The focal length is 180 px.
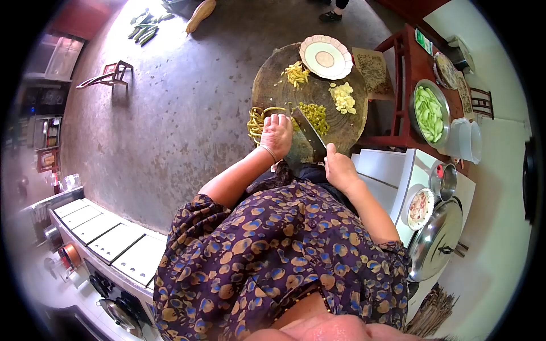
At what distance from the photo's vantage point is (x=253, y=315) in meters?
0.126

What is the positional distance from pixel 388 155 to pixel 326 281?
3.086 feet

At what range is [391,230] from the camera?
317 millimetres

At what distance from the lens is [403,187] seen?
56.8 centimetres

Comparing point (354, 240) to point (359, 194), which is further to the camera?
point (359, 194)

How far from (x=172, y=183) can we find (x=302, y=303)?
1.512 meters

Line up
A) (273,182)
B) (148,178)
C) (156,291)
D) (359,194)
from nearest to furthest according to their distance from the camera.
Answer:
(156,291), (359,194), (273,182), (148,178)

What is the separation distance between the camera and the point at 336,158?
15.25 inches

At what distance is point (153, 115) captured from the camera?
124.7 centimetres

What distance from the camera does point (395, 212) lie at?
59.2 centimetres

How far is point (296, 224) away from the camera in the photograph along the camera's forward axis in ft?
0.786

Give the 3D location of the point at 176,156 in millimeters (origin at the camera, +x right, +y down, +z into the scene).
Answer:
(-798, -209, 1326)

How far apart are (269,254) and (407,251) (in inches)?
12.19

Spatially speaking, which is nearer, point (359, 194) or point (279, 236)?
point (279, 236)

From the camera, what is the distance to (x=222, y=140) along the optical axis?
128.2 centimetres

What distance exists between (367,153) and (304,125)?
0.745 meters

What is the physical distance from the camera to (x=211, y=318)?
0.457 ft

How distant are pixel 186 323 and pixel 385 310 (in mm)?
242

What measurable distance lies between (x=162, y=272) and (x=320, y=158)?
1.601ft

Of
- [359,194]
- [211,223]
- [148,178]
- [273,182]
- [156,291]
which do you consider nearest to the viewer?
[156,291]

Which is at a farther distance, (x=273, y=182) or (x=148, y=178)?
(x=148, y=178)

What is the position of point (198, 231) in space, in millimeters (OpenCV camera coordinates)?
(-119, 84, 263)

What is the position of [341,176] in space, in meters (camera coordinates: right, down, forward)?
(0.162, -0.008, 0.377)
